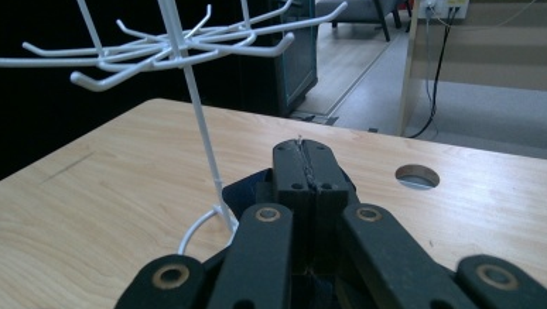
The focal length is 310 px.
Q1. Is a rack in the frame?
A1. Yes.

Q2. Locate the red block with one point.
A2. I can't see the red block here.

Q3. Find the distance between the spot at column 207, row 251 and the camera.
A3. Approximately 12.2 inches.

